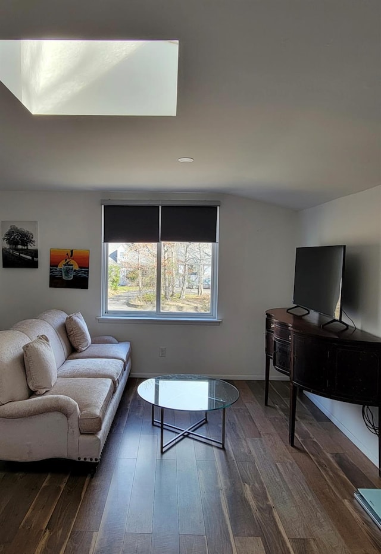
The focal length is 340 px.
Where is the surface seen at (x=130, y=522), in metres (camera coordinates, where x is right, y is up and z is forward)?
(-0.34, -1.40, 1.94)

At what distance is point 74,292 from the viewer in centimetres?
418

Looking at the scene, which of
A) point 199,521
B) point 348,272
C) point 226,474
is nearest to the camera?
point 199,521

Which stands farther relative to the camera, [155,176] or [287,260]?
[287,260]

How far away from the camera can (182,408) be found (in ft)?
8.44

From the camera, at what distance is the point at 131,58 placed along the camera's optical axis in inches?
75.2

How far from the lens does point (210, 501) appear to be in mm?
2123

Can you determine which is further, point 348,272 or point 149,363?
point 149,363

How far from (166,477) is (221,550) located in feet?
2.20

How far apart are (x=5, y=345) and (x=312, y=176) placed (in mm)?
2728

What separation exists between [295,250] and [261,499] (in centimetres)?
279

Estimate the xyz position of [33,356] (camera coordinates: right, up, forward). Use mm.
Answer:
(-1175, -598, 2539)

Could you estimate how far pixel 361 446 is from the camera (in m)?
2.72

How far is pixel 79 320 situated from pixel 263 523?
2553mm

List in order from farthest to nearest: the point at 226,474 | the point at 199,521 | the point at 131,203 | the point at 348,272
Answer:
the point at 131,203 > the point at 348,272 > the point at 226,474 > the point at 199,521

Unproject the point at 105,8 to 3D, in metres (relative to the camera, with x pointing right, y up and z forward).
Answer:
(-0.27, 0.86, 1.09)

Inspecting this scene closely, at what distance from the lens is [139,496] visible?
2160 millimetres

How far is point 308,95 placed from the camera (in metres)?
1.56

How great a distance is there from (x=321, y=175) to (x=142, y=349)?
2.79 meters

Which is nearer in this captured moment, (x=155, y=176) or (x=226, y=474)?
(x=226, y=474)

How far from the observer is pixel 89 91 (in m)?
1.93

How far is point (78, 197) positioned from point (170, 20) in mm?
3262

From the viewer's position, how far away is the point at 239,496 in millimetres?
2174
